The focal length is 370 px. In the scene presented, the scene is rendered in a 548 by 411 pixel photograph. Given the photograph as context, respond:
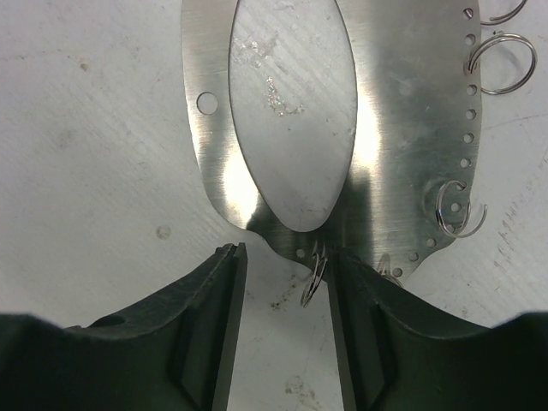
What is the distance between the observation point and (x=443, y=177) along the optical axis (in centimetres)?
15.3

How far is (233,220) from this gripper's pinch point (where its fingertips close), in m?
0.03

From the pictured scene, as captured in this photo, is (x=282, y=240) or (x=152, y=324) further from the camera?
(x=282, y=240)

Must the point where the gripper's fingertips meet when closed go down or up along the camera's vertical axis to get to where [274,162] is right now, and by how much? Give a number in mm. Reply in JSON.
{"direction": "up", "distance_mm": 36}

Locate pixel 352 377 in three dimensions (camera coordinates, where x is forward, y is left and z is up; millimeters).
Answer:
(96, -21, -45)

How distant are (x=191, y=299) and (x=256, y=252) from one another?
3.14 inches

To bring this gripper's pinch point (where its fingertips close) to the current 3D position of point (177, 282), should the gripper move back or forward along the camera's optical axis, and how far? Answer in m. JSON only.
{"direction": "back", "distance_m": 0.048}

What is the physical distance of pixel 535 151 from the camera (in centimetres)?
14.8

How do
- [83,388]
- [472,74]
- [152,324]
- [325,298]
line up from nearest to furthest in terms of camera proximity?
[83,388]
[152,324]
[472,74]
[325,298]

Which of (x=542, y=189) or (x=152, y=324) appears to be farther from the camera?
(x=542, y=189)

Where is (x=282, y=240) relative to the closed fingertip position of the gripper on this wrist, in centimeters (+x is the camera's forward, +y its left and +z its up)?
(1.5, 0.1, 0.3)

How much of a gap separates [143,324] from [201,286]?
0.03 m

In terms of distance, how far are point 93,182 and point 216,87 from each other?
0.225ft

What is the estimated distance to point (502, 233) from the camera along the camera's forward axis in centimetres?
15.6

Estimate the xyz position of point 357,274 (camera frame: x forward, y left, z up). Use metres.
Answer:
(0.104, -0.024, -0.019)

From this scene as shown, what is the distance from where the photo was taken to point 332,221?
0.16 m

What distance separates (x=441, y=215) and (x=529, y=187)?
39 millimetres

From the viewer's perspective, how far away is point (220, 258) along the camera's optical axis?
0.12 m

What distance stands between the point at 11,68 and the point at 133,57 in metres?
0.05

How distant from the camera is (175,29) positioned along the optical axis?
0.15 m

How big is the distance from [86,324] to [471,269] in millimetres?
180

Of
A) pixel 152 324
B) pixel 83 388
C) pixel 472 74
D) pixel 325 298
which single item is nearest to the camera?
pixel 83 388

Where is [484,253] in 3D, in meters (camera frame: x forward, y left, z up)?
(0.158, -0.092, -0.021)

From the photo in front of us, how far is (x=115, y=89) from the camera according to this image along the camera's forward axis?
0.520ft

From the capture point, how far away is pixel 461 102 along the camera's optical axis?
147 millimetres

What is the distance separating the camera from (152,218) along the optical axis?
0.551 ft

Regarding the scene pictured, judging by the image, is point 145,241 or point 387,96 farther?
point 145,241
